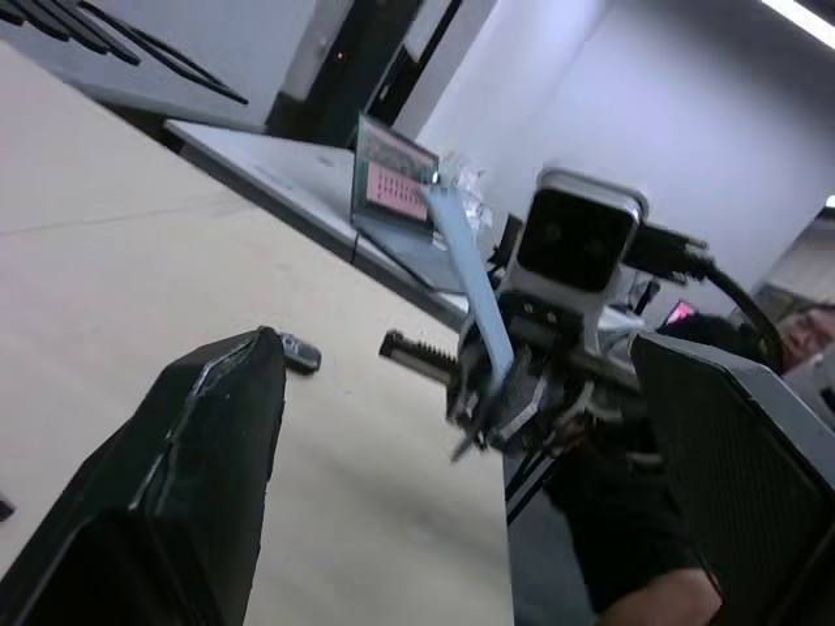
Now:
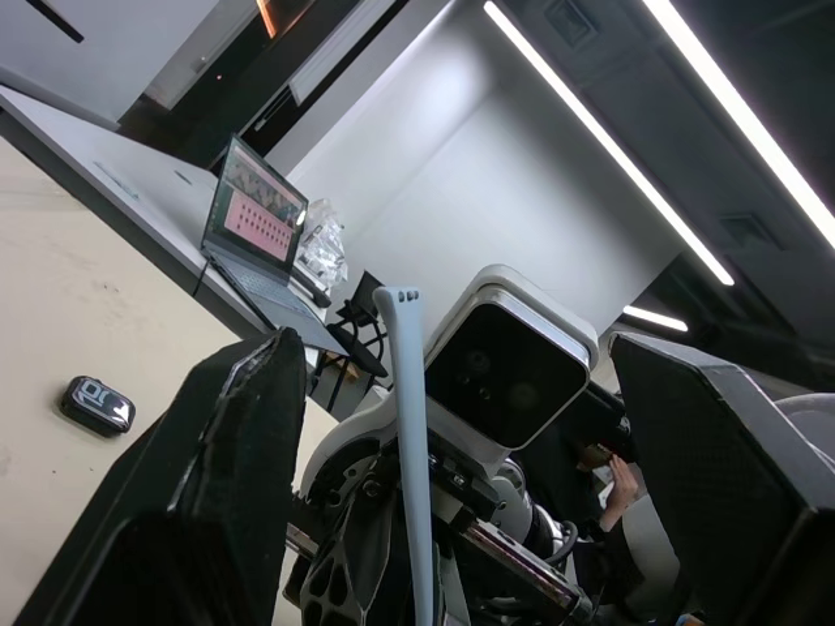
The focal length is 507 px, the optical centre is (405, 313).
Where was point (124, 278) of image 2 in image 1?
[295, 257]
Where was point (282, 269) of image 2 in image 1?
[425, 227]
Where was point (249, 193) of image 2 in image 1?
[383, 162]
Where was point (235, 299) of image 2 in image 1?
[386, 261]
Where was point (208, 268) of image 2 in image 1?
[359, 238]
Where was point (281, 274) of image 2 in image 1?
[424, 232]
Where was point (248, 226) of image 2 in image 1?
[387, 193]
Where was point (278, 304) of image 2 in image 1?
[426, 260]
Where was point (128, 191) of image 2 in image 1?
[284, 184]
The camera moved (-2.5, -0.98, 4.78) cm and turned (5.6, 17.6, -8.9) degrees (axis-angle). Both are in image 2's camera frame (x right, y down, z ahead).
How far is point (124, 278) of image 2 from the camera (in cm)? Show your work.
Match in image 1: (295, 257)
Lens distortion: small
Corrected for the turn = (295, 257) rotated by (-5.6, -17.6, 8.9) degrees = (124, 272)
Disparity in y = 272 − 278 = -6 px, too small to triangulate
Estimated depth ≈ 51.2 cm
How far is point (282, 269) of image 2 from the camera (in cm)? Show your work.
Match in image 1: (425, 227)
Lens distortion: small
Corrected for the turn = (425, 227) rotated by (-5.6, -17.6, 8.9) degrees = (277, 267)
Disparity in x = 277 − 282 = -5 px, too small to triangulate
Estimated depth ≈ 123.3 cm
